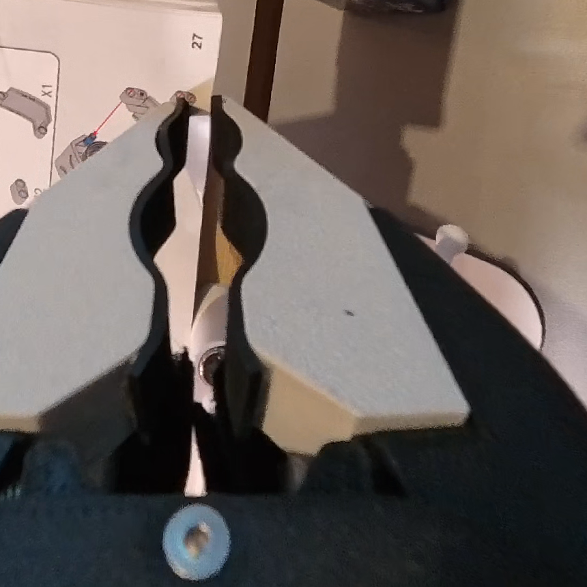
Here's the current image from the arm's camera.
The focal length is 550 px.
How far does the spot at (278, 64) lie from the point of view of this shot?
approx. 12.4 inches
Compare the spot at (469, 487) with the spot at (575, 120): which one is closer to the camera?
the spot at (469, 487)
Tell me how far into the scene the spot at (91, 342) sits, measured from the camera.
approx. 2.8 inches
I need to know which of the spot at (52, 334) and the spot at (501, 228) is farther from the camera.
the spot at (501, 228)
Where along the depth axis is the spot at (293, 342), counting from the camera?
approx. 3.0 inches
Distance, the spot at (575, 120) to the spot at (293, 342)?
approx. 9.0 inches
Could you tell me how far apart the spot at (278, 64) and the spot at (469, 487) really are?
approx. 11.7 inches
